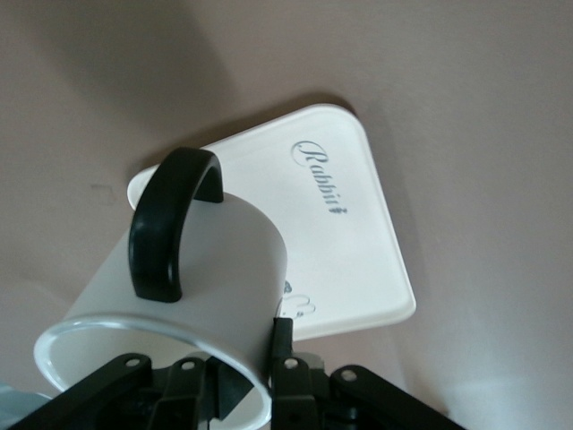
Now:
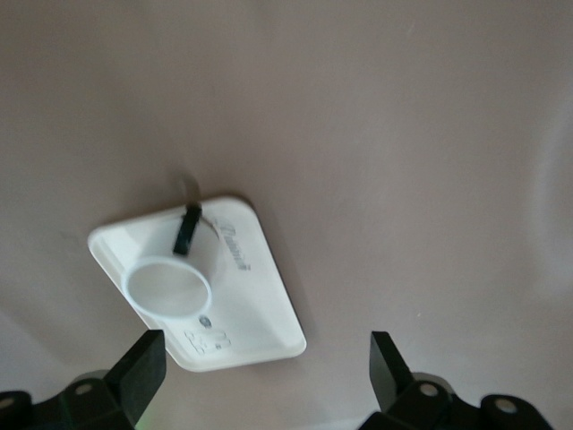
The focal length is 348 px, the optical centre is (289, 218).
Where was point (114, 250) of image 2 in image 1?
hidden
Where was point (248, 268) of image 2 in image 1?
[344, 210]
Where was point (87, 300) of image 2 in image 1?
hidden
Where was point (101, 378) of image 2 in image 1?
on the gripper
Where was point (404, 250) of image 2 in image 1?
out of view
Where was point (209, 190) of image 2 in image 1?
[288, 94]
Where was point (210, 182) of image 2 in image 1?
[291, 79]
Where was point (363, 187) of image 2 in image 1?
[541, 62]
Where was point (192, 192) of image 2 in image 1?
[263, 100]
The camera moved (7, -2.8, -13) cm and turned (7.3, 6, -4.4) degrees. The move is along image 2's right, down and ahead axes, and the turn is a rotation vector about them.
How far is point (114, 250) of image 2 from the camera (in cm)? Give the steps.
Match in image 1: hidden, so can't triangulate
Depth ≈ 44.2 cm
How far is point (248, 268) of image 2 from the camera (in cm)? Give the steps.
Match in image 1: (344, 210)
Lens distortion: small
With the camera's turn undone = (344, 210) rotated by (-7.3, -6, 4.4) degrees = (306, 257)
Parallax in x = 306 - 248 = 58 px
Pixels from centre = 306 - 289 = 17 px
Depth = (focal length * move right - pixels from centre * move ahead) / parallax = (348 * 7 - 17 * (-13)) / 58 = (2436 - (-221)) / 58 = 2657 / 58 = 45.8 cm
